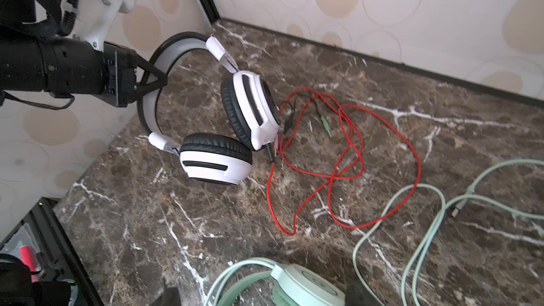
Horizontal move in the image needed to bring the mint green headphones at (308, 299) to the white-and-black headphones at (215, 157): left.
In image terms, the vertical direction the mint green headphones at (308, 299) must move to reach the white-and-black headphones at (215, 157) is up.
